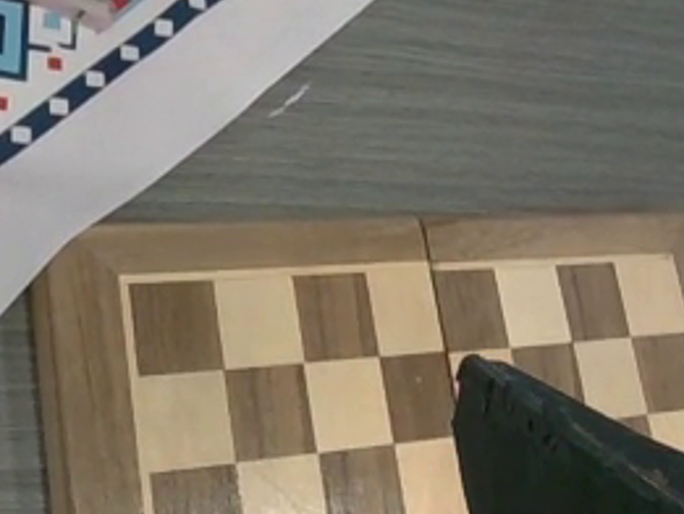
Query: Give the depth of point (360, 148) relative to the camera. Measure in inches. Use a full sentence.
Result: From where the picture was taken, point (360, 148) is about 16.5 in away.
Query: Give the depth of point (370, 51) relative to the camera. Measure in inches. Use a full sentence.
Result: From where the picture was taken, point (370, 51) is about 17.1 in away.
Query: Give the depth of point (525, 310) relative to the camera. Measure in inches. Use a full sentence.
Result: From where the picture was taken, point (525, 310) is about 15.9 in away.
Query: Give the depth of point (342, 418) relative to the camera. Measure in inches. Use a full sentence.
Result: From where the picture was taken, point (342, 418) is about 14.0 in away.
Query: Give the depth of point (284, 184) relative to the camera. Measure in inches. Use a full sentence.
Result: From where the picture was taken, point (284, 184) is about 15.6 in away.
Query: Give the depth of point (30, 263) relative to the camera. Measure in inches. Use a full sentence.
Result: From where the picture was taken, point (30, 263) is about 12.9 in away.
